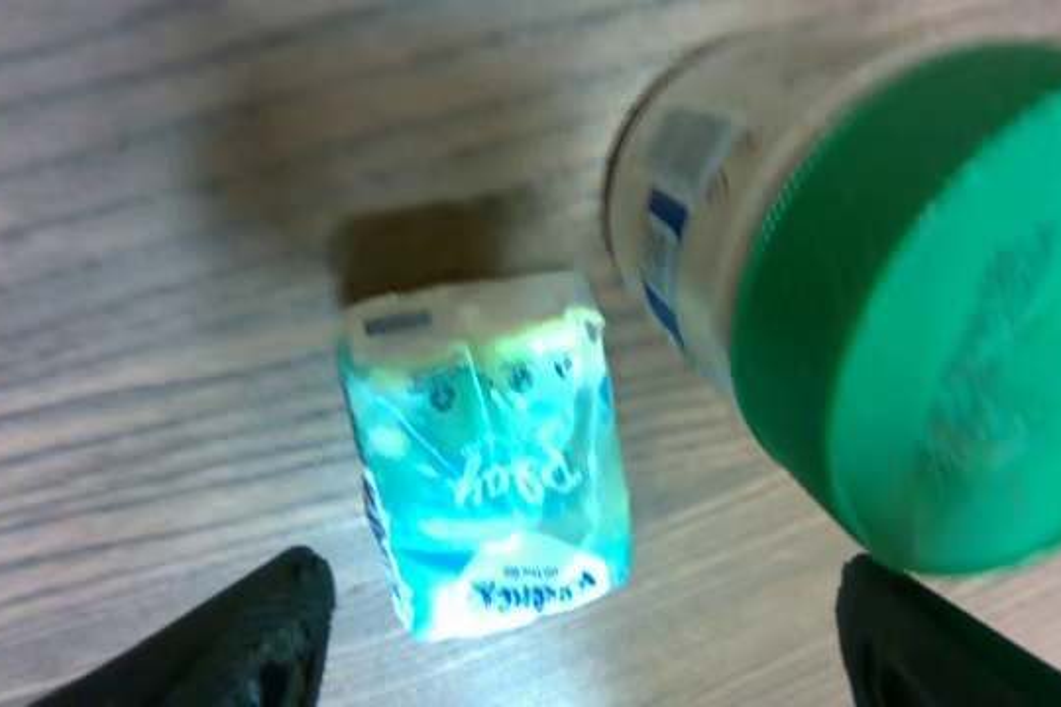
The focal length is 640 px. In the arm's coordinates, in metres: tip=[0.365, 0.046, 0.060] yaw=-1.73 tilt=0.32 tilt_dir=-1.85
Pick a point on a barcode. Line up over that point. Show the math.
Barcode: pixel (694, 140)
Spot straight below the gripper: (547, 461)
Error right in the image ~ 0.026 m
Error up in the image ~ 0.058 m
Image right, in the arm's axes = (cos(yaw), sin(yaw)) = (cos(-1.73), sin(-1.73)) = (-0.159, -0.987)
Image up, in the arm's axes = (-sin(yaw), cos(yaw)) = (0.987, -0.159)
Move = error right * image right + error up * image up = 0.026 * (-0.159, -0.987) + 0.058 * (0.987, -0.159) = (0.053, -0.035) m
Goal = tip + move = (0.365, 0.046) + (0.053, -0.035) = (0.418, 0.011) m
Length of the move = sqrt(0.053**2 + (-0.035)**2) = 0.064 m
Lined up before the move (within 0.02 m)? 0.064 >= 0.02, so no
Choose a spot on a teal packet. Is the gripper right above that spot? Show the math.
Teal packet: pixel (472, 360)
Spot straight below the gripper: (547, 461)
Error right in the image ~ -0.012 m
Error up in the image ~ 0.022 m
Image right, in the arm's axes = (cos(yaw), sin(yaw)) = (cos(-1.73), sin(-1.73)) = (-0.159, -0.987)
Image up, in the arm's axes = (-sin(yaw), cos(yaw)) = (0.987, -0.159)
Move = error right * image right + error up * image up = -0.012 * (-0.159, -0.987) + 0.022 * (0.987, -0.159) = (0.024, 0.008) m
Goal = tip + move = (0.365, 0.046) + (0.024, 0.008) = (0.389, 0.054) m
Length of the move = sqrt(0.024**2 + 0.008**2) = 0.025 m
Lined up (within 0.02 m)? 0.025 >= 0.02, so no
